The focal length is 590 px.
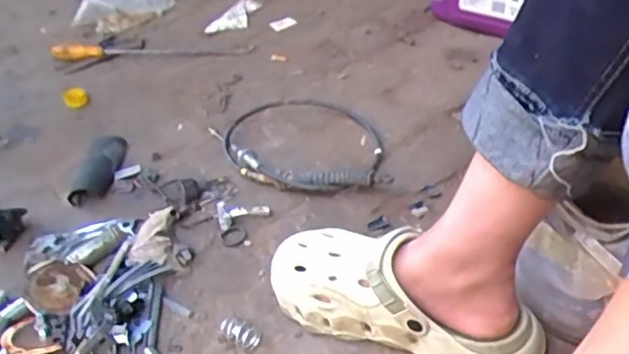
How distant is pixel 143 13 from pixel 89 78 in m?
0.197

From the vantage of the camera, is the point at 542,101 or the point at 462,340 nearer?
the point at 542,101

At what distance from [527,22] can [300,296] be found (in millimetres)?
313

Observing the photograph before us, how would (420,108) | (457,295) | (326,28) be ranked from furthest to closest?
(326,28) → (420,108) → (457,295)

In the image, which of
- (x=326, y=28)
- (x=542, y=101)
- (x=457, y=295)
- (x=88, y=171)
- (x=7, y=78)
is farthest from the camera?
(x=326, y=28)

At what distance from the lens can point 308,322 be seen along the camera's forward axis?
0.564 metres

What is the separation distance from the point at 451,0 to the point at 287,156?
0.489 meters

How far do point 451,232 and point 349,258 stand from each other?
0.114 m

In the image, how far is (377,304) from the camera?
0.520m

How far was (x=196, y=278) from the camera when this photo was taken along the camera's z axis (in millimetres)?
643

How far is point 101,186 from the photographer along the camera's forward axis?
738mm

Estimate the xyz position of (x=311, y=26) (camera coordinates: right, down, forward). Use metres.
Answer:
(-0.005, -0.283, 1.102)

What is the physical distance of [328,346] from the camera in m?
0.564

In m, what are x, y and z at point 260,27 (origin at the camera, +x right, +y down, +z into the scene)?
(-0.099, -0.275, 1.078)

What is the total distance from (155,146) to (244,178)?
14.5cm

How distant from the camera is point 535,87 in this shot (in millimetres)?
408

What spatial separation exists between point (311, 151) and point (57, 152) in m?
0.356

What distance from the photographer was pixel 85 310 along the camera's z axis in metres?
0.572

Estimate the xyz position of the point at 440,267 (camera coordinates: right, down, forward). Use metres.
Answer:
(0.105, 0.076, 0.492)

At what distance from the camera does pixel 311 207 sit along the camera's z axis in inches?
27.77

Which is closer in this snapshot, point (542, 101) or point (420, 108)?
point (542, 101)

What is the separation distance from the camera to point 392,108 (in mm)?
869

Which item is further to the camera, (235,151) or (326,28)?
(326,28)
